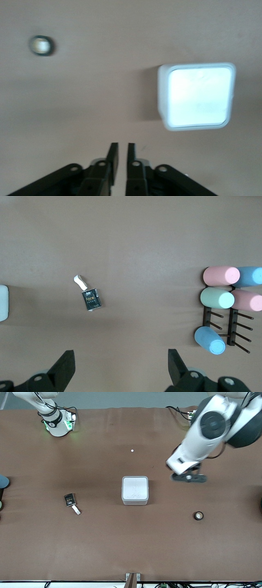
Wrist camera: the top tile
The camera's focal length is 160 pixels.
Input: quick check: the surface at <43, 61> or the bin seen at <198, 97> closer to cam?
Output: the bin seen at <198, 97>
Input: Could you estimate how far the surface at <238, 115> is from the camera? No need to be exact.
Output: 48 cm
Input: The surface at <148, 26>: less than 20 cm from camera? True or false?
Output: false
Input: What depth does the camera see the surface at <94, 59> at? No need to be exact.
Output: 43 cm
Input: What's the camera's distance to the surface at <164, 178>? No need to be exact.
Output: 10 cm
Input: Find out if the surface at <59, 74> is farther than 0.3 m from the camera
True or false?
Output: true
